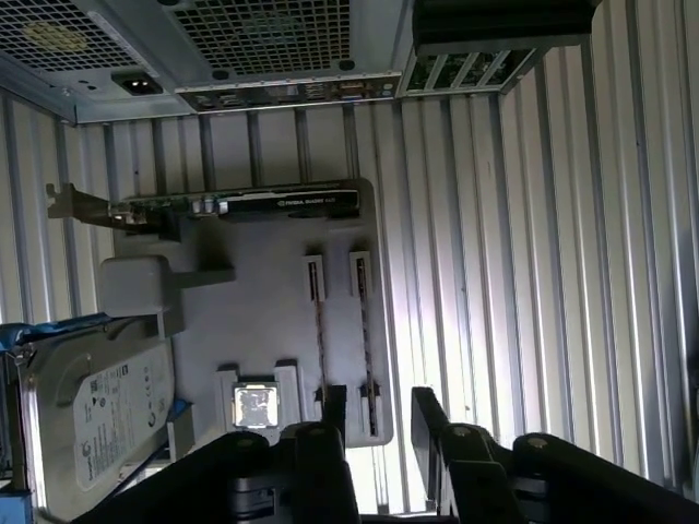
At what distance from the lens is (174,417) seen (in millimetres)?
320

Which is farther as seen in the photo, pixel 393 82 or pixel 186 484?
pixel 393 82

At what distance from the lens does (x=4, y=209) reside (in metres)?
0.349

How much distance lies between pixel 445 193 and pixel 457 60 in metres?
0.103

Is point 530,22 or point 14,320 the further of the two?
point 14,320

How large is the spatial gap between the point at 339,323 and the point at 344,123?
0.530 ft

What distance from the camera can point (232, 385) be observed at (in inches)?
13.25

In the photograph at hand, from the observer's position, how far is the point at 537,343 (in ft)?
1.164

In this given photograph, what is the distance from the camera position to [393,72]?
294 millimetres

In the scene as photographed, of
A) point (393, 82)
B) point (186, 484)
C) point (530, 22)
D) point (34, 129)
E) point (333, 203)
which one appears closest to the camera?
point (186, 484)

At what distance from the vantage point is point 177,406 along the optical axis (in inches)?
13.34

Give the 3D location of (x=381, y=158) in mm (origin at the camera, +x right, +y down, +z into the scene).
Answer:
(26, -87, 350)

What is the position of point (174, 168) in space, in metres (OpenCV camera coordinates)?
(-0.143, -0.080, 0.350)

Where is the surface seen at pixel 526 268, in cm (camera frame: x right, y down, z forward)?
(14.5, 0.1, 35.3)

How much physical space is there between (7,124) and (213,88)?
19.3cm

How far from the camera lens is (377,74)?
0.295 metres

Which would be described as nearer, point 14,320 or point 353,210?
point 353,210

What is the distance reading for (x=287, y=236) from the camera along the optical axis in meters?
0.343

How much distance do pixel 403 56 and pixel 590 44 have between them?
0.186m

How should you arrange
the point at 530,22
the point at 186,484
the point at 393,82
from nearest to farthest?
the point at 186,484 → the point at 530,22 → the point at 393,82

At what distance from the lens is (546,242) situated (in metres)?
0.353

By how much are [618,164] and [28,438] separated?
43.3 cm

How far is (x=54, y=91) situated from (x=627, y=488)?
1.273ft
